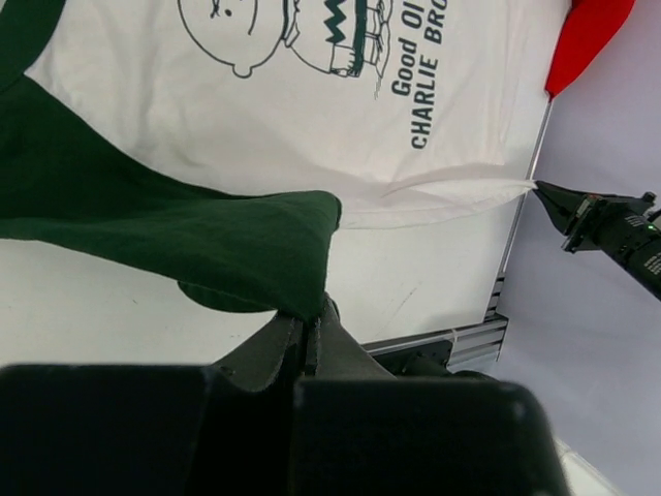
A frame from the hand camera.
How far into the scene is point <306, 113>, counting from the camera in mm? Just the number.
381
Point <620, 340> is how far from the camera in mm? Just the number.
642
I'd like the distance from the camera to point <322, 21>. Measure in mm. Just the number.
364
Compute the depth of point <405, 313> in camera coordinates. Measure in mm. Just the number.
576
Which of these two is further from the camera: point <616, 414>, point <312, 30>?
point <616, 414>
